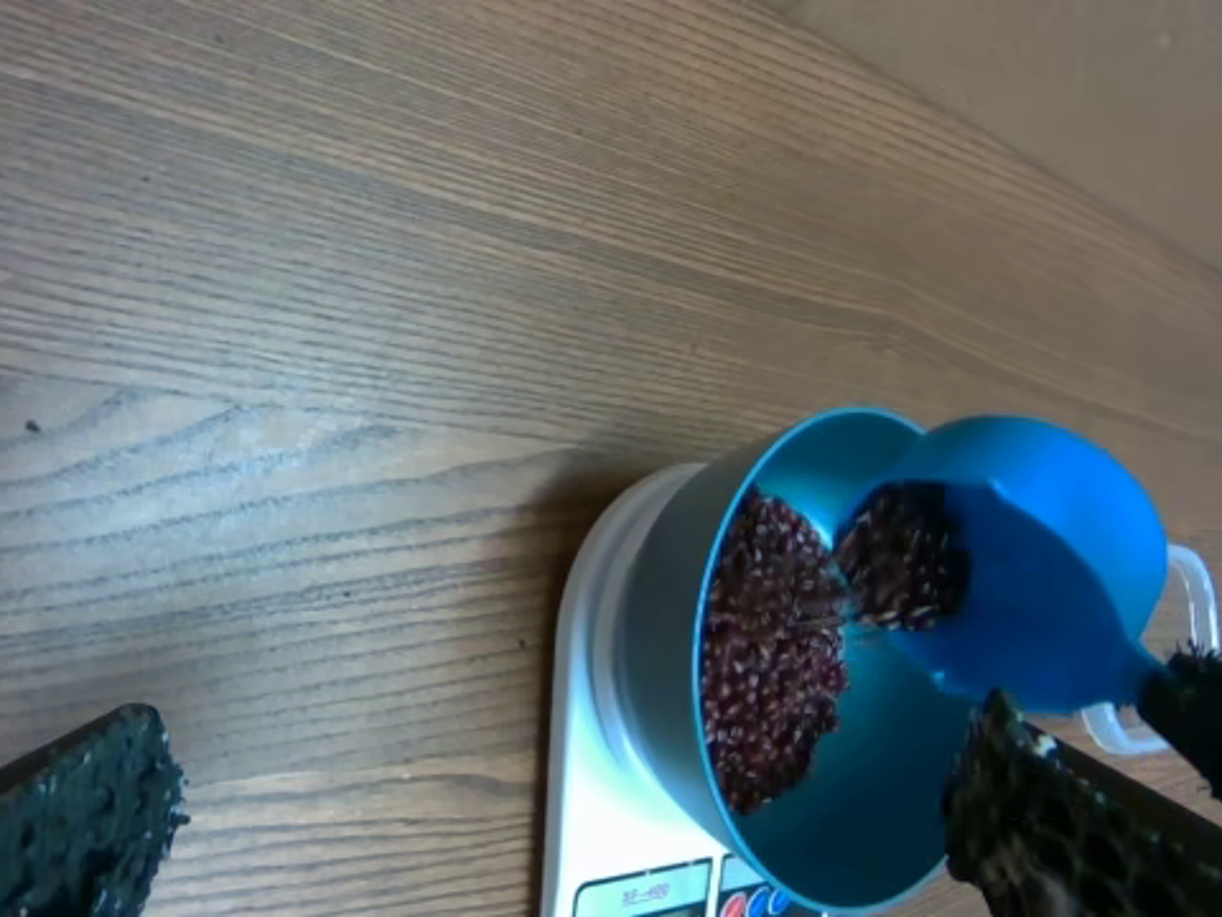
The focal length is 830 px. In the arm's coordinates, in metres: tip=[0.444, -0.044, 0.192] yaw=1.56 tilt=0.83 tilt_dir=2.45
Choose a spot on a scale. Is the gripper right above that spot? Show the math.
Scale: pixel (637, 864)
Spot straight below the gripper: (213, 643)
Error right in the image ≈ 0.154 m
Error up in the image ≈ -0.086 m
Image right, in the arm's axes = (cos(yaw), sin(yaw)) = (cos(1.56), sin(1.56)) = (0.011, 1.000)
Image up, in the arm's axes = (-sin(yaw), cos(yaw)) = (-1.000, 0.011)
Move = error right × image right + error up × image up = 0.154 × (0.011, 1.000) + (-0.086) × (-1.000, 0.011) = (0.088, 0.153) m
Target = tip + move = (0.444, -0.044) + (0.088, 0.153) = (0.532, 0.109) m
Distance to move = √(0.088² + 0.153²) = 0.177 m
Lined up (within 0.02 m)? 0.177 ≥ 0.02, so no
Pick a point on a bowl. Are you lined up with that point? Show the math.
Bowl: pixel (841, 839)
Spot straight below the gripper: (213, 643)
Error right in the image ≈ 0.211 m
Error up in the image ≈ -0.073 m
Image right, in the arm's axes = (cos(yaw), sin(yaw)) = (cos(1.56), sin(1.56)) = (0.011, 1.000)
Image up, in the arm's axes = (-sin(yaw), cos(yaw)) = (-1.000, 0.011)
Move = error right × image right + error up × image up = 0.211 × (0.011, 1.000) + (-0.073) × (-1.000, 0.011) = (0.075, 0.210) m
Target = tip + move = (0.444, -0.044) + (0.075, 0.210) = (0.519, 0.166) m
Distance to move = √(0.075² + 0.210²) = 0.223 m
Lined up (within 0.02 m)? 0.223 ≥ 0.02, so no
